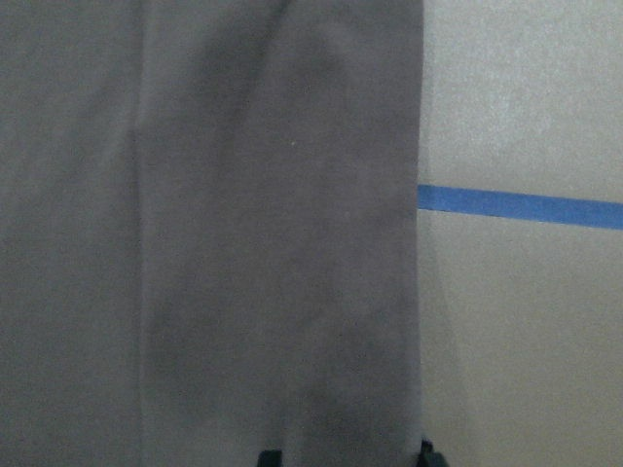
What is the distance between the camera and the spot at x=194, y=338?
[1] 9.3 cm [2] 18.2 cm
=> 2
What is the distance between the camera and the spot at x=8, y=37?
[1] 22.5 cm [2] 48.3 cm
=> 1
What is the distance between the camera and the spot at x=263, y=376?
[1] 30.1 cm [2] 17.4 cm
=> 2
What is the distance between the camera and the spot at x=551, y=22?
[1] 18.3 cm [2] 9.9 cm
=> 1
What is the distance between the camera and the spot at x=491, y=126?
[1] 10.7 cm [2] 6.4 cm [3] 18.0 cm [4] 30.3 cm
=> 3
